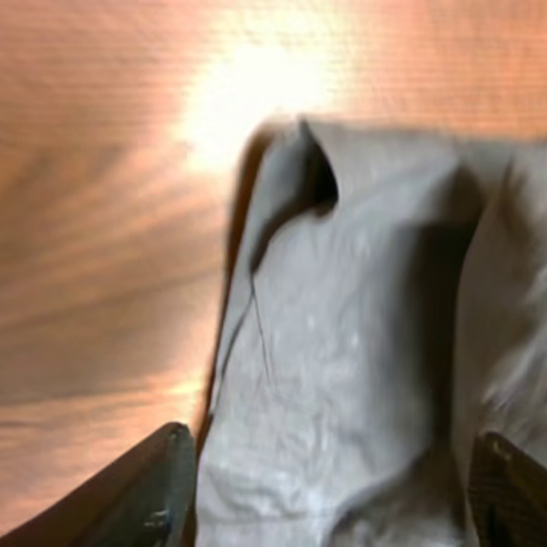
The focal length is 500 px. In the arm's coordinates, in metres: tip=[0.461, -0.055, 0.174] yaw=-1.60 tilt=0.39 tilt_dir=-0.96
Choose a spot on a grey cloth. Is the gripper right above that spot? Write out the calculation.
Grey cloth: pixel (465, 301)
Where the gripper would land: (227, 265)
Offset right in the image ≈ 0.126 m
Offset up in the image ≈ -0.020 m
Image right, in the arm's axes = (cos(yaw), sin(yaw)) = (cos(-1.60), sin(-1.60)) = (-0.029, -1.000)
Image up, in the arm's axes = (-sin(yaw), cos(yaw)) = (1.000, -0.029)
Move = offset right × image right + offset up × image up = 0.126 × (-0.029, -1.000) + (-0.020) × (1.000, -0.029) = (-0.024, -0.125) m
New position = tip + move = (0.461, -0.055) + (-0.024, -0.125) = (0.437, -0.180) m
Distance to move = √((-0.024)² + (-0.125)²) = 0.127 m
Lined up (within 0.02 m)? 0.127 ≥ 0.02, so no
